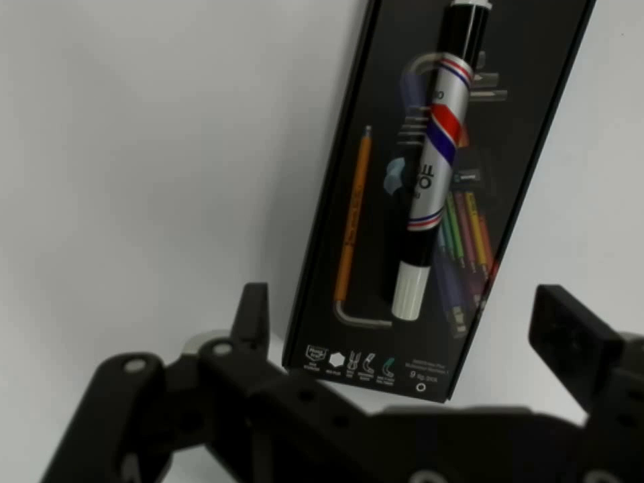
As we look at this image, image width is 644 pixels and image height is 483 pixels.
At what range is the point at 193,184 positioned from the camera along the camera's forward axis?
266 mm

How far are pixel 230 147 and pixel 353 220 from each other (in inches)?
3.07

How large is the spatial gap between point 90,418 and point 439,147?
17.5cm

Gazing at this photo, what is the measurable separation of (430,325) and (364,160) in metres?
0.094

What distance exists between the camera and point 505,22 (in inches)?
8.63

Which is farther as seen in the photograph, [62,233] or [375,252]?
[62,233]

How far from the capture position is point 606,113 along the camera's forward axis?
26.4 centimetres

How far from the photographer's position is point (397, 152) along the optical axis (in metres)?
0.233

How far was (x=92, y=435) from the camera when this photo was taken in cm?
8.6

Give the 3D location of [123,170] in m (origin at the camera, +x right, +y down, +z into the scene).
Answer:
(-0.107, -0.038, 0.263)

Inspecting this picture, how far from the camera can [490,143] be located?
0.767ft

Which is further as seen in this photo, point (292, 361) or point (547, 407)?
point (547, 407)

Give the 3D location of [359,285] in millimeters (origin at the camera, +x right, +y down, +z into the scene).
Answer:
(19, 22, 249)

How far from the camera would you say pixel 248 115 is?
257 millimetres

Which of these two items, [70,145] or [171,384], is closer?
[171,384]

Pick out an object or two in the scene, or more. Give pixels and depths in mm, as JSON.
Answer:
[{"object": "marker", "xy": [439, 151], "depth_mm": 218}]

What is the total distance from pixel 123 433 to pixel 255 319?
0.049 metres

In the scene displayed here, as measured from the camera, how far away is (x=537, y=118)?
0.232 meters
